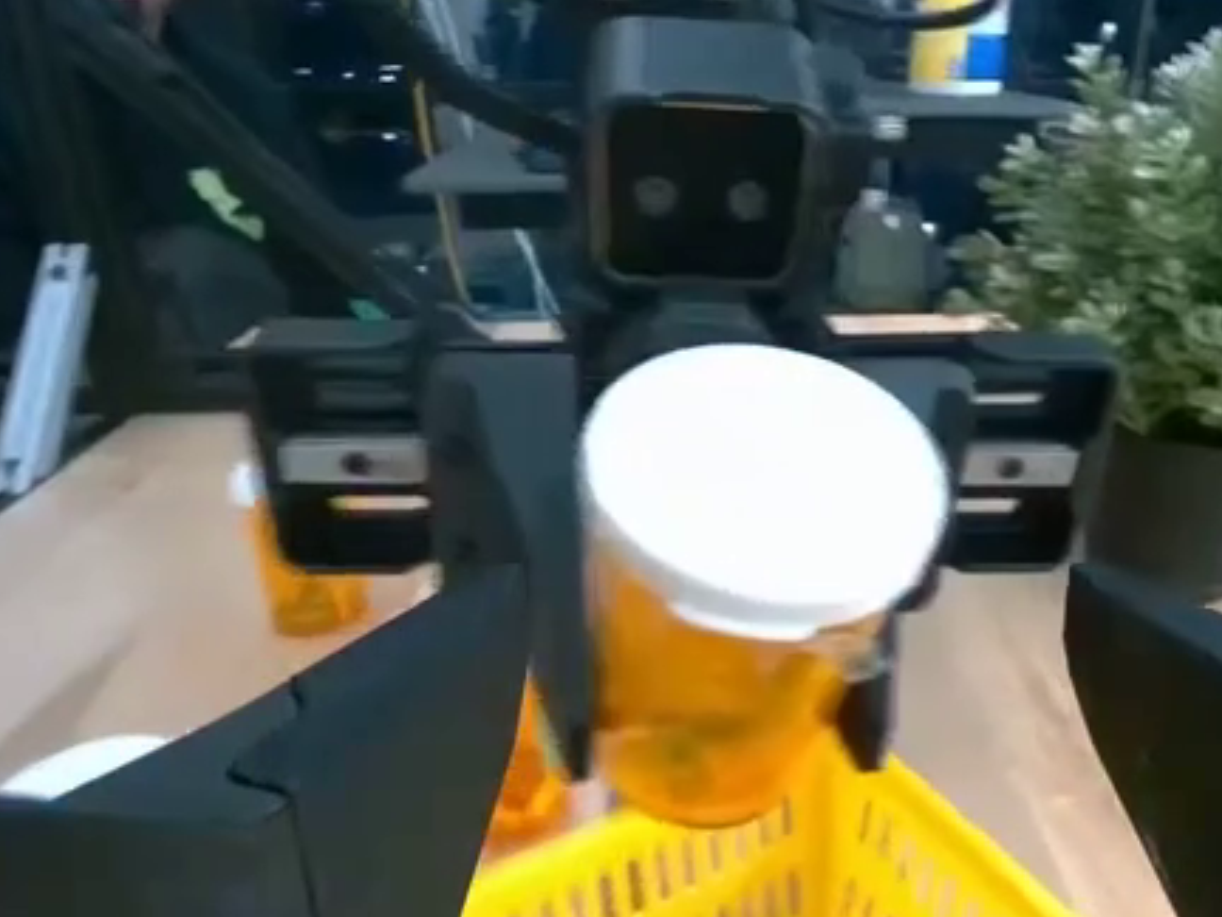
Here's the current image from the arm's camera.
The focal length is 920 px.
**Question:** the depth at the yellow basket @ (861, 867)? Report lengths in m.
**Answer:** Approximately 0.225 m.

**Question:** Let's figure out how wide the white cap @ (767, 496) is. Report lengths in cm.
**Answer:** It measures about 4.5 cm.

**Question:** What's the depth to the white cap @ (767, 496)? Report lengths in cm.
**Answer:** I'd estimate 11.0 cm.

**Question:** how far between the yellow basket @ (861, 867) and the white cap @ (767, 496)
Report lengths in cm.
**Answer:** 15.4 cm

